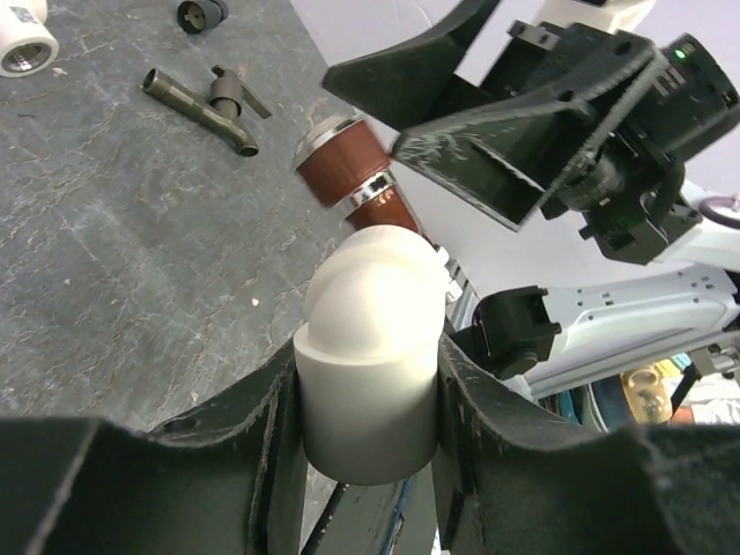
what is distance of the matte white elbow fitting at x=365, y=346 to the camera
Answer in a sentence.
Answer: Measured from the camera, the matte white elbow fitting at x=365, y=346 is 3.8 inches away.
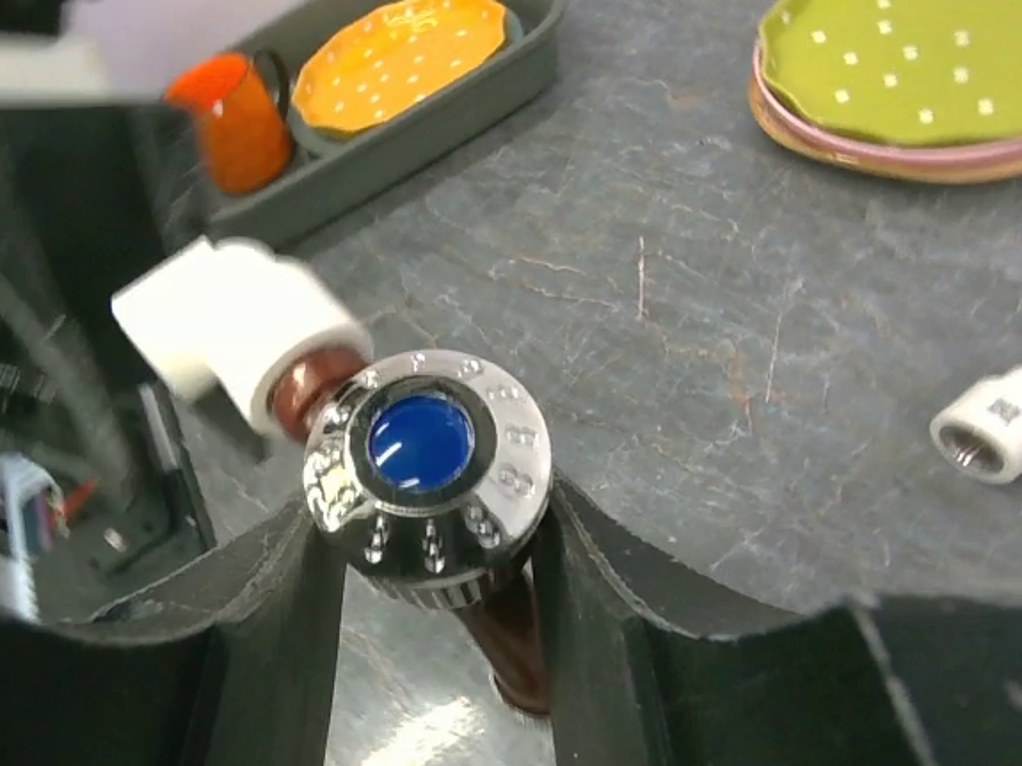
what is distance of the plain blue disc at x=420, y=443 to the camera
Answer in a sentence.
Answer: Measured from the camera, the plain blue disc at x=420, y=443 is 4.3 inches away.
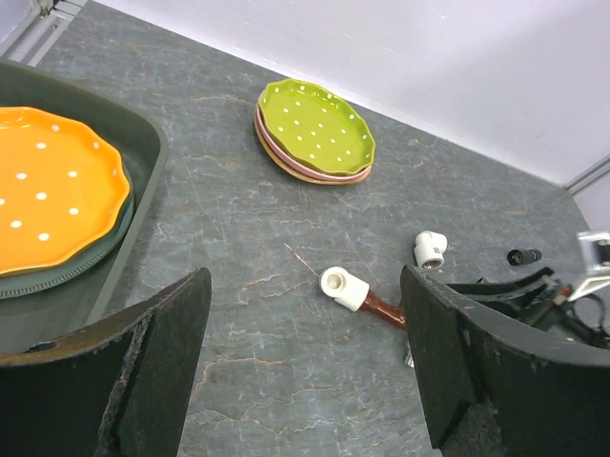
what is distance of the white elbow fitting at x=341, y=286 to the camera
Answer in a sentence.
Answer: Measured from the camera, the white elbow fitting at x=341, y=286 is 17.6 inches away.
